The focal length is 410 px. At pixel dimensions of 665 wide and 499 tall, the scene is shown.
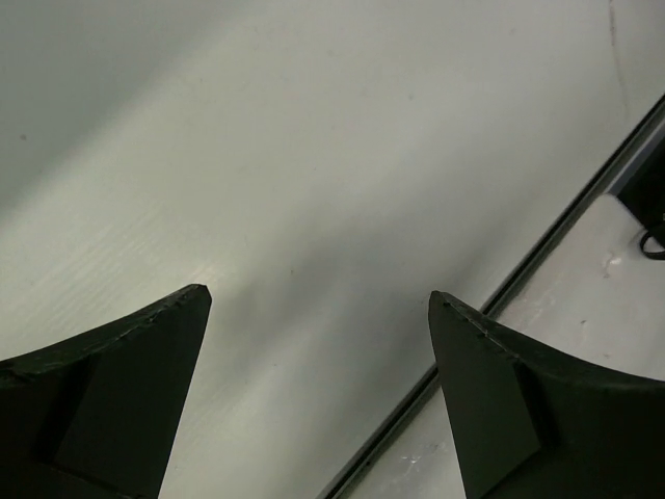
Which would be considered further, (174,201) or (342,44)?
(342,44)

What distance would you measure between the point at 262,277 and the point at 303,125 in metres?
0.103

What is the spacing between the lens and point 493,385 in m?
0.090

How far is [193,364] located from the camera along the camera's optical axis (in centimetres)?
13.9

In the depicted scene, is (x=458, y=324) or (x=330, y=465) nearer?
(x=458, y=324)

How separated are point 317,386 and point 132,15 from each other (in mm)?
263

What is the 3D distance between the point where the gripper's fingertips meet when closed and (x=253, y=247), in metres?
0.118

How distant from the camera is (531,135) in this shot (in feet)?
0.974

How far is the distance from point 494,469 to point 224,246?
20.1cm

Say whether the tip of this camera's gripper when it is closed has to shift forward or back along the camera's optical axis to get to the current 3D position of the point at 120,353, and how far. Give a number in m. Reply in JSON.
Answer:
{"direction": "back", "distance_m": 0.059}

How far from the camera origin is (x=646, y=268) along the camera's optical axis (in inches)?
11.72

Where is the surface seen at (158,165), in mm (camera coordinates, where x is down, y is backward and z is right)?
(-54, -252, -108)

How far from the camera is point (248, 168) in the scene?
261 millimetres

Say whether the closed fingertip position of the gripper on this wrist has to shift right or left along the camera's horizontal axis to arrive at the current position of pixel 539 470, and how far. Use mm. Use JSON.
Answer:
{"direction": "right", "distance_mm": 43}

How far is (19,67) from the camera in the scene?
9.60 inches

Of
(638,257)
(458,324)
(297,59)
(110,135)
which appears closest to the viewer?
(458,324)

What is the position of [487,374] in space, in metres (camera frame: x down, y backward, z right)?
(0.028, -0.093, 0.036)

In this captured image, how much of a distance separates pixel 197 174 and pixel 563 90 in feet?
0.897

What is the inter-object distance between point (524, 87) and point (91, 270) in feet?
1.049

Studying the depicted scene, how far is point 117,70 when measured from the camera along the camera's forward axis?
25.3 centimetres

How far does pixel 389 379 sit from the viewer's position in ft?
0.865

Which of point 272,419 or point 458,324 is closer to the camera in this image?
point 458,324

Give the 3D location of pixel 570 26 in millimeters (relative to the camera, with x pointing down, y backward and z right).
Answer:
(-175, -311, 184)

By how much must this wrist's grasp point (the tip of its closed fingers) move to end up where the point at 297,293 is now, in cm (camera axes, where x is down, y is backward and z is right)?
(0.9, -11.0, -1.6)

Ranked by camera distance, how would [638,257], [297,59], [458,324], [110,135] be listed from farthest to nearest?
[638,257] → [297,59] → [110,135] → [458,324]

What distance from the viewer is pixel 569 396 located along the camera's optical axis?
6.1cm

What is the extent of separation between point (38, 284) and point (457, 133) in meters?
0.284
